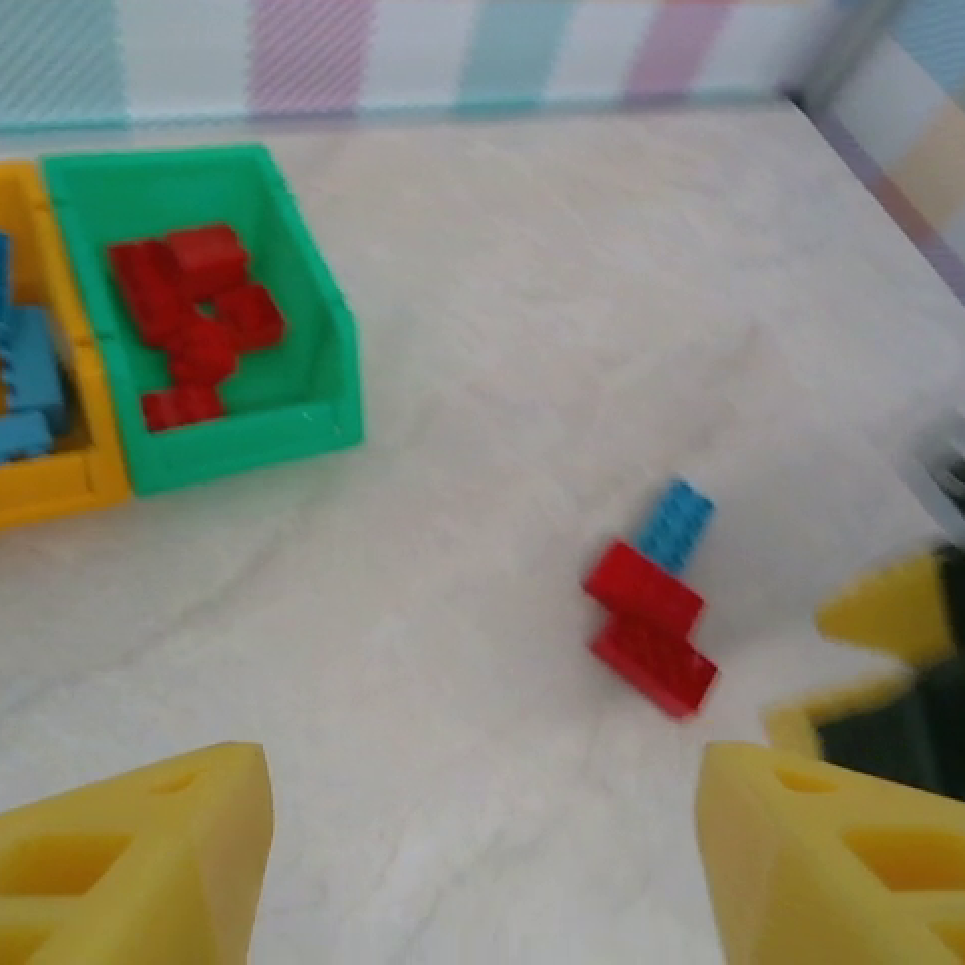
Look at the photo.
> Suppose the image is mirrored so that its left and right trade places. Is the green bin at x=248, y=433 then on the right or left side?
right
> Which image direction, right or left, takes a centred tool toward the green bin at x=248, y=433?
left
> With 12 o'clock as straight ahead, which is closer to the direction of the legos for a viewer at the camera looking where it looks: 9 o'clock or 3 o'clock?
3 o'clock
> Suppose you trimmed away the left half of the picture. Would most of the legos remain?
yes
